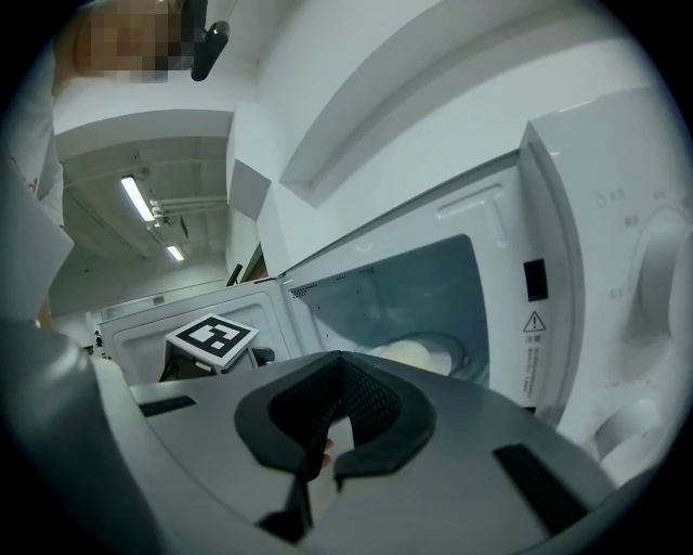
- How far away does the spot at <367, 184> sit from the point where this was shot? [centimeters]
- approx. 52 centimeters
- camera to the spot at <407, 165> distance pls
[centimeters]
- approx. 40 centimeters
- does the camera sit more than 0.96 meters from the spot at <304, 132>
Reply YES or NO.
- NO
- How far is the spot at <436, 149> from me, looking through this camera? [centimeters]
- approx. 33 centimeters
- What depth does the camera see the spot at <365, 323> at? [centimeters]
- approx. 42 centimeters
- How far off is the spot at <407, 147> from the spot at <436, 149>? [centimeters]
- approx. 9 centimeters
